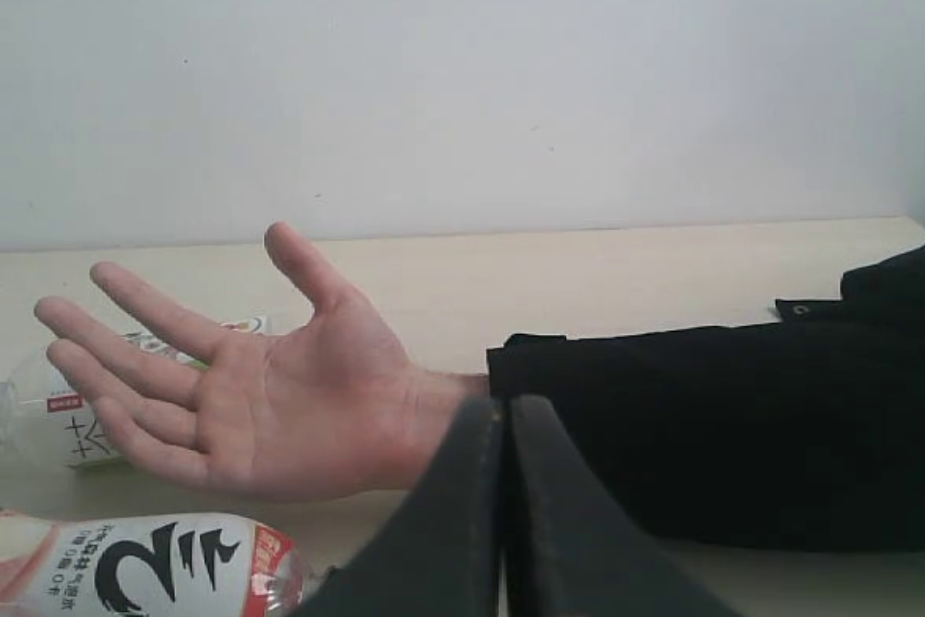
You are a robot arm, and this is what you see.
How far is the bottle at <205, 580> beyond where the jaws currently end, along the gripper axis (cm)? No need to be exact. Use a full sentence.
In the gripper's forward direction, the gap from the tips to the bottle at <205, 580> measures 12 centimetres.
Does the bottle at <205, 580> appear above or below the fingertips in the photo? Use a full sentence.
In the photo, the bottle at <205, 580> is below the fingertips.
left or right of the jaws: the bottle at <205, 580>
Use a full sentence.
Compared with the jaws, the bottle at <205, 580> is off to the left.
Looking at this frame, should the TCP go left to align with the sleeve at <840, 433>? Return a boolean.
false
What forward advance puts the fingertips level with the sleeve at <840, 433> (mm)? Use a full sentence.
The remaining forward travel before the fingers are even with the sleeve at <840, 433> is 187 millimetres.
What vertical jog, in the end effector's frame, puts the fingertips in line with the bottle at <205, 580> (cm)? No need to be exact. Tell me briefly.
Shift 14 centimetres down.
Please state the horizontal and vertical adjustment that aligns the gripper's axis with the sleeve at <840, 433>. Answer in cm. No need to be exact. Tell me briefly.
It's 15 centimetres right and 12 centimetres down.
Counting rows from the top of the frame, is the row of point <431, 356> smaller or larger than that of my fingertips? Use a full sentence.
The row number is smaller for point <431, 356>.
